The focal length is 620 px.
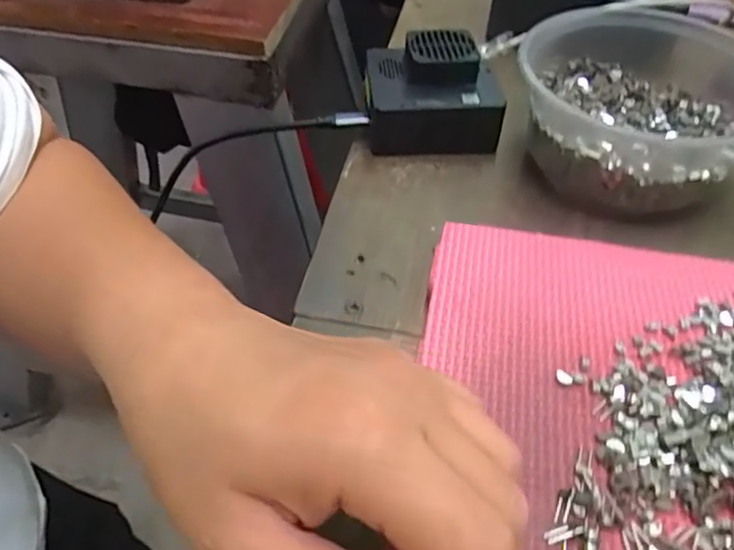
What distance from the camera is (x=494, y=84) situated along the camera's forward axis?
1.254ft

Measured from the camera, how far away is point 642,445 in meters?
0.228

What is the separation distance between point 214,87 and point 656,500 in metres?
0.512

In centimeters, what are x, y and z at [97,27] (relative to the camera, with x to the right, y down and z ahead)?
(-24.6, -22.6, 56.5)

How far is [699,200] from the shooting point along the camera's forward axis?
33.6cm

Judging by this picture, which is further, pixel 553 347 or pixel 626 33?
pixel 626 33

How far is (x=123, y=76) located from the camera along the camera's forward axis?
1.959ft

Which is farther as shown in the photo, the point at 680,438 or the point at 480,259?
the point at 480,259

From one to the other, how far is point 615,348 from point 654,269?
6.0 centimetres

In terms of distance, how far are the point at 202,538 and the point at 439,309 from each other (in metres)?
0.153

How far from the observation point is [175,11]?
0.574m

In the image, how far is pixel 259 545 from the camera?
0.490 ft

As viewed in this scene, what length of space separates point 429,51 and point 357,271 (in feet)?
0.489

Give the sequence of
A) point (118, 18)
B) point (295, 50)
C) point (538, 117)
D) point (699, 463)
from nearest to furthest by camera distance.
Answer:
point (699, 463) → point (538, 117) → point (118, 18) → point (295, 50)

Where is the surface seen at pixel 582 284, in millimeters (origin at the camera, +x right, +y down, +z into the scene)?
(99, 4, 286)

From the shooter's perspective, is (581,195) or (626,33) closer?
(581,195)

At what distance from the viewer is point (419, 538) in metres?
0.139

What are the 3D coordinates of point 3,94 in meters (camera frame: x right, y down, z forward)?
(-0.165, -0.082, 0.280)

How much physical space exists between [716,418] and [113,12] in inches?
22.64

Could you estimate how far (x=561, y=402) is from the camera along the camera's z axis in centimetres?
24.3

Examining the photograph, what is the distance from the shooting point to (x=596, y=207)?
34.2cm

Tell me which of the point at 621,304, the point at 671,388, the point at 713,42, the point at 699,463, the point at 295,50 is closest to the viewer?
the point at 699,463
